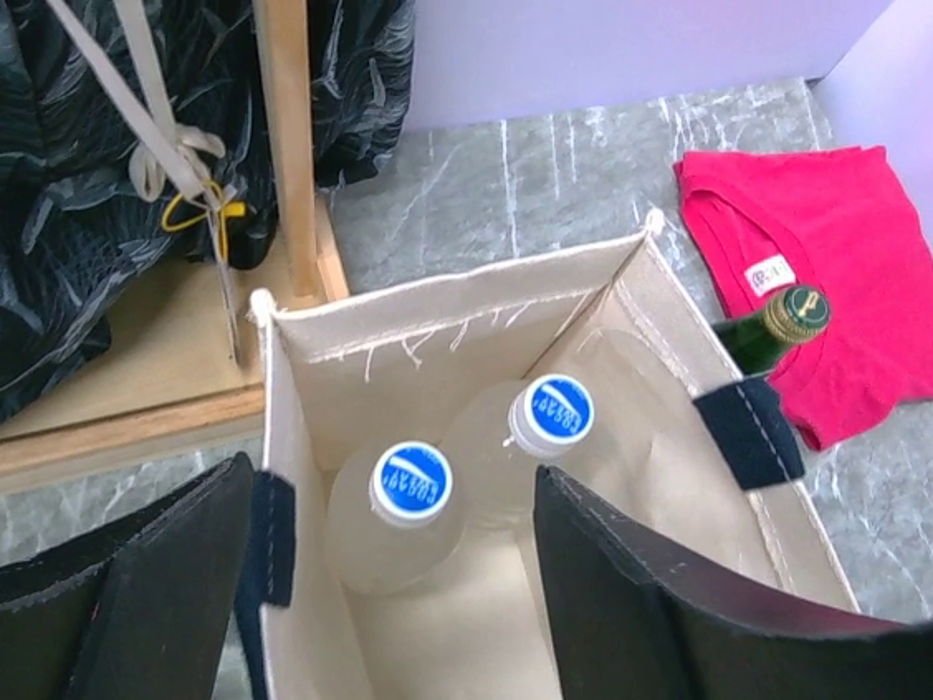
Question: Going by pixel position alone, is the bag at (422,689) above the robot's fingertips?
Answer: No.

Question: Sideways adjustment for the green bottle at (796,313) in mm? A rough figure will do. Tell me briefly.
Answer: About 190 mm to the right, I think.

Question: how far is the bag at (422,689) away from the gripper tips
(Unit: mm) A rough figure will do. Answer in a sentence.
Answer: It measures 308 mm.

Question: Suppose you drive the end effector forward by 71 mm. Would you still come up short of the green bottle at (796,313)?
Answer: yes

